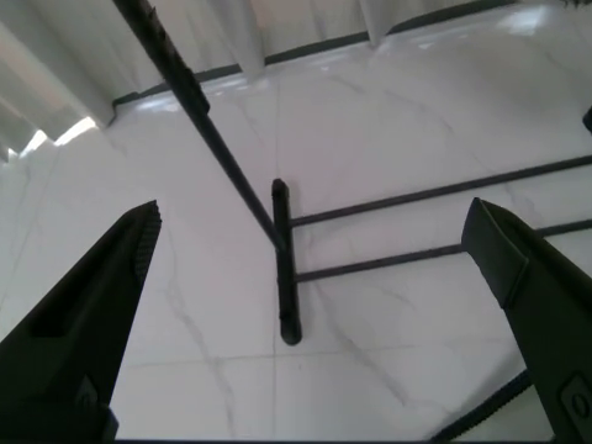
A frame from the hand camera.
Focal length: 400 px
From where this photo was taken, how far away is the spot at pixel x=234, y=315 in metres? Digits only.
0.881
Which is the more faraway one, the spot at pixel x=339, y=184 or the spot at pixel x=405, y=306?
spot at pixel x=339, y=184
Tell me the distance from the viewpoint to the spot at pixel x=378, y=318. Measure in metres. Digits only.
0.798
Need the closer of the spot at pixel x=401, y=385 and the spot at pixel x=512, y=239 to the camera.
spot at pixel x=512, y=239
the depth at the spot at pixel x=389, y=49 in metres? Digits only.
1.182
Report the point-to-point distance between the spot at pixel x=512, y=239 and the spot at pixel x=405, y=306. Measure in metres. Digits only.
0.656
